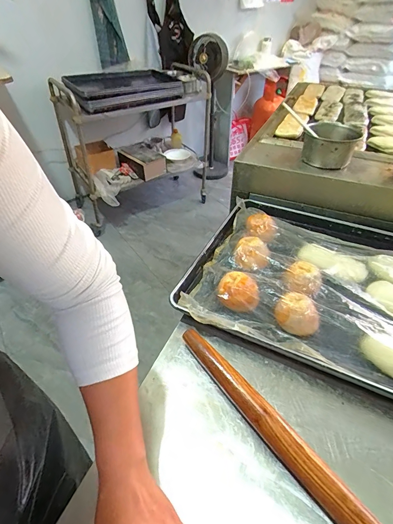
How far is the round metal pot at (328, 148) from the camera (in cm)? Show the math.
Edge pixels: (303, 138), (361, 138)
Real size: about 14.3 cm
Size in the image = 361 - 303 = 58 px
Focal length: about 300 px
Distance = focal length * real size / size in the image = 300 * 14.3 / 58 = 74.0 cm
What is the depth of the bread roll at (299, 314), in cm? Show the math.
Edge pixels: (274, 315), (319, 315)
Real size: about 7.7 cm
Size in the image = 319 - 274 = 45 px
Distance = focal length * real size / size in the image = 300 * 7.7 / 45 = 51.3 cm
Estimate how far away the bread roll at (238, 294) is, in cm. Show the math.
Edge pixels: (216, 292), (259, 292)
Real size: about 7.7 cm
Size in the image = 259 - 216 = 43 px
Distance = focal length * real size / size in the image = 300 * 7.7 / 43 = 53.7 cm
